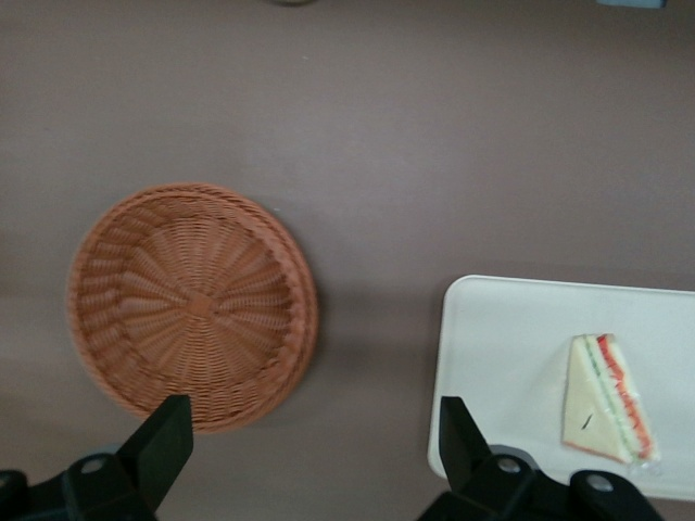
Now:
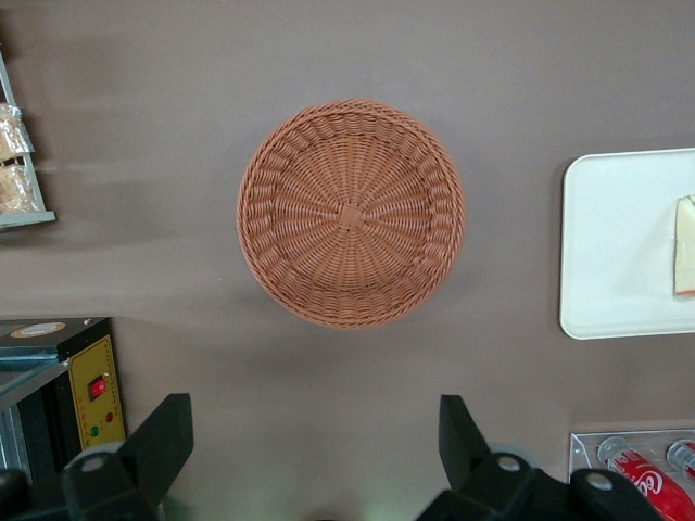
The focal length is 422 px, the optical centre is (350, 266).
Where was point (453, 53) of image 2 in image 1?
[335, 145]
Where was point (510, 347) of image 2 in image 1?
[372, 474]
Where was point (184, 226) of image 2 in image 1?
[26, 286]
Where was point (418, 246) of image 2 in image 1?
[273, 348]
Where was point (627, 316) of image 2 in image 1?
hidden
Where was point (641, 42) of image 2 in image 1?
[540, 163]
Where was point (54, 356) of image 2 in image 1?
out of view
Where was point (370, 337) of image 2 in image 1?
[216, 437]
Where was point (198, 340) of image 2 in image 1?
[25, 413]
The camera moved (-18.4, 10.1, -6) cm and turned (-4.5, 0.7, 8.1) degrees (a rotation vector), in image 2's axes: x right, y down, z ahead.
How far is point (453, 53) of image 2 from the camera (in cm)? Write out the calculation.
Same point in image 1: (335, 145)
Lens distortion: small
Without the rotation = (335, 145) rotated by (4.5, -0.7, -8.1) degrees = (310, 112)
Shift in x = 310 - 453 = -143 px
Pixels from centre = 310 - 350 = -40 px
Depth = (focal length * move right - pixels from centre * move ahead) / shift = (422 * (-18.4) - (-40) * (-6)) / (-143) = (-7764.8 - 240) / (-143) = -8004.8 / (-143) = 56.0 cm
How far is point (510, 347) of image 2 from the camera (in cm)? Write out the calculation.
Same point in image 1: (372, 474)
Lens distortion: small
Without the rotation = (372, 474) rotated by (4.5, -0.7, -8.1) degrees = (392, 430)
Shift in x = 392 - 510 = -118 px
Pixels from centre = 392 - 350 = 42 px
Depth = (focal length * move right - pixels from centre * move ahead) / shift = (422 * (-18.4) - 42 * (-6)) / (-118) = (-7764.8 - (-252)) / (-118) = -7512.8 / (-118) = 63.7 cm
